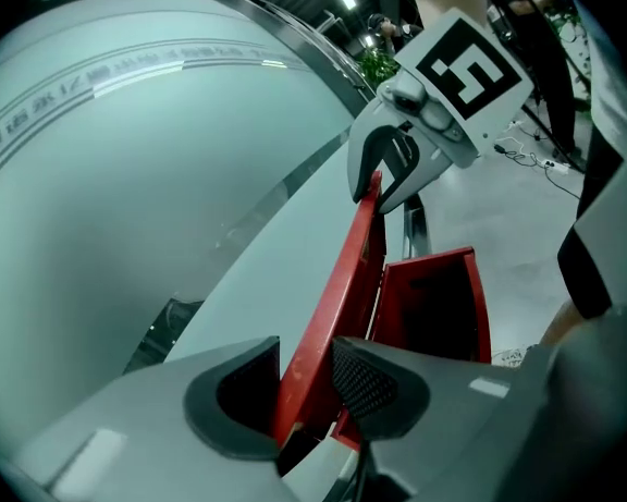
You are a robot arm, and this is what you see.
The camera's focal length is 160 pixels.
Who is nearer to the camera, the spot at pixel (327, 144) or the spot at pixel (311, 300)?
A) the spot at pixel (311, 300) B) the spot at pixel (327, 144)
Answer: A
Depth reading at the spot at pixel (322, 325)?
A) 0.440m B) 0.931m C) 0.207m D) 0.098m
Answer: D
If you measured straight from the spot at pixel (311, 300) to the spot at pixel (298, 248) with a ruler, what would you get?
A) 0.077m B) 0.116m
Answer: B
The spot at pixel (317, 129) — depth?
A) 0.542m B) 0.838m
Answer: A
Guess how far the spot at pixel (298, 248) is from the lens.
A) 0.576m B) 0.353m
Answer: B
